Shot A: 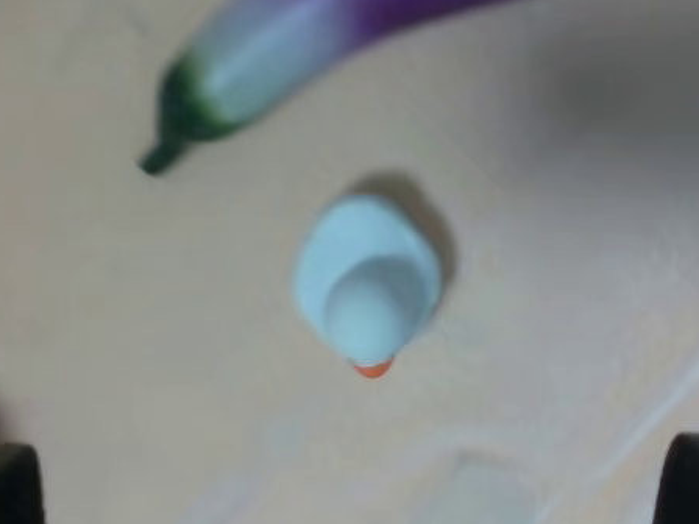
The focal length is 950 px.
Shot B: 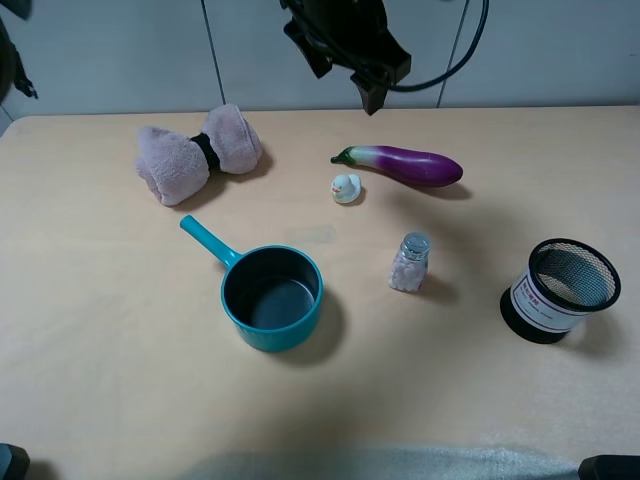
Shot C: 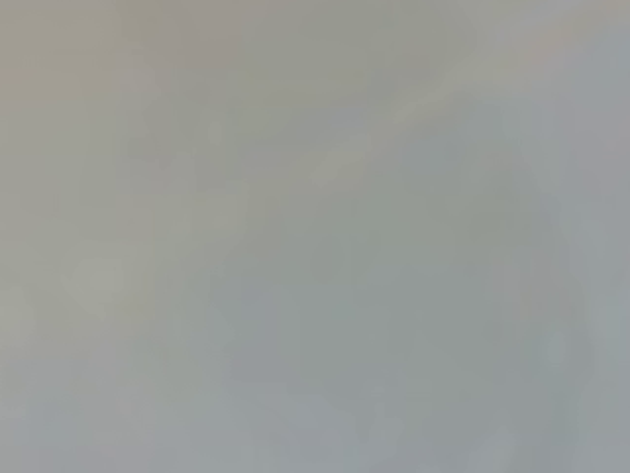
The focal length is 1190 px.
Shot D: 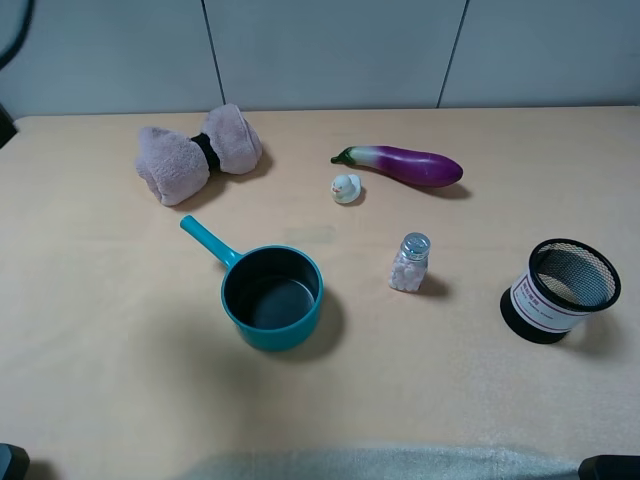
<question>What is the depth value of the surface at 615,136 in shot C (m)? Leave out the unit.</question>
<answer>0.374</answer>
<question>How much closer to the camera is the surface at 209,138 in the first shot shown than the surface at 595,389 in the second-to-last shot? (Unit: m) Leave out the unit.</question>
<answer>0.077</answer>
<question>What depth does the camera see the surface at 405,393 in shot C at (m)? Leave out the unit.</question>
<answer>0.394</answer>
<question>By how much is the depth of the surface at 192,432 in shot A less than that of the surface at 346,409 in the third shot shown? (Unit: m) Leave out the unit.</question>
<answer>0.084</answer>
